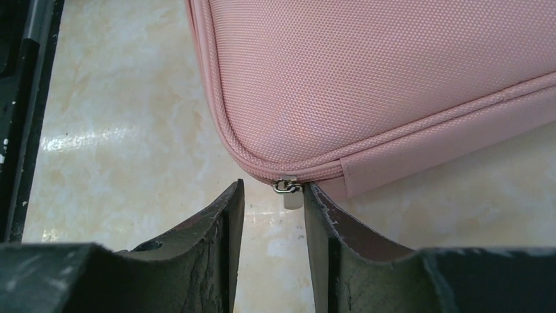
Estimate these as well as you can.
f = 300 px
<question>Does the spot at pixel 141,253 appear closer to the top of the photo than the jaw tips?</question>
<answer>no</answer>
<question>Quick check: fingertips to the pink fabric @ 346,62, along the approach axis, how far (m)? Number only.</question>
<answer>0.035</answer>
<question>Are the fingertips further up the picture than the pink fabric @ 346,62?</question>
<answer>no</answer>
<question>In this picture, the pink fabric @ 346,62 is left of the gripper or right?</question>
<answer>right</answer>
